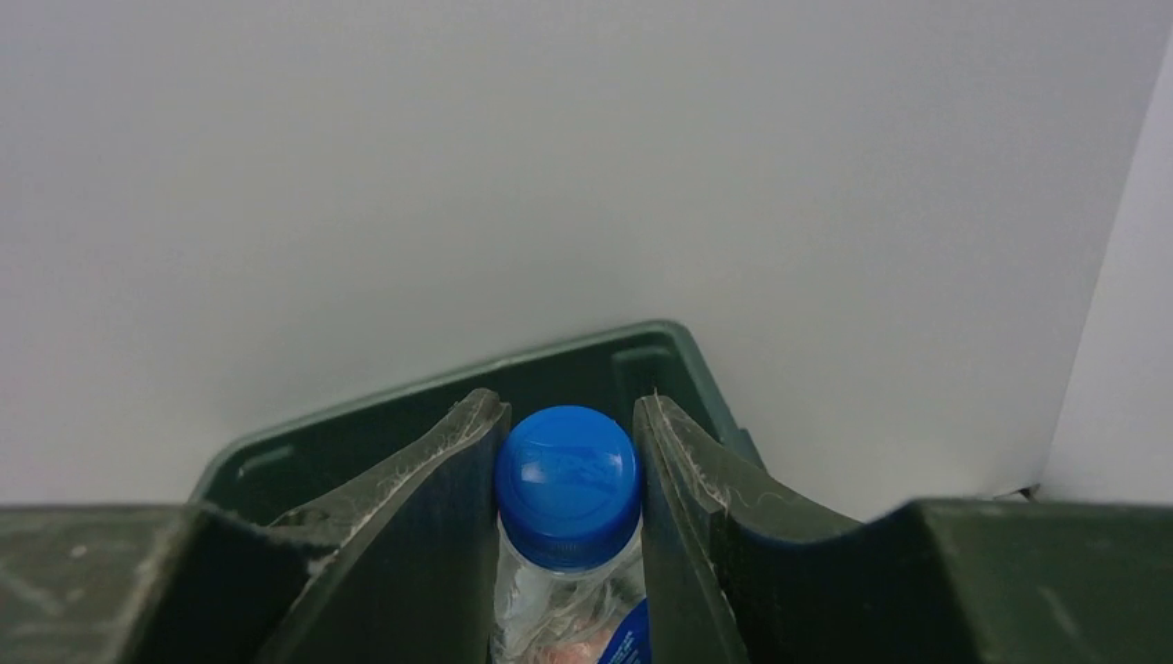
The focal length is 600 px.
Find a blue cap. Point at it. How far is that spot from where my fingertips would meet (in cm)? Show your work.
Where the fingertips would meet: at (570, 405), depth ~ 14.9 cm
Blue cap: at (567, 466), depth ~ 11.3 cm
Ahead = object depth - fingertip depth = 11.3 - 14.9 = -3.6 cm
Right of the fingertips ~ 0.0 cm
Down from the fingertips ~ 0.7 cm
Total distance = sqrt(ahead**2 + right**2 + down**2) = sqrt((-3.6)**2 + 0.0**2 + 0.7**2) = 3.7 cm
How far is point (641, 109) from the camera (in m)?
0.333
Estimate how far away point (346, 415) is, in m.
0.382
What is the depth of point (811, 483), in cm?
52.5
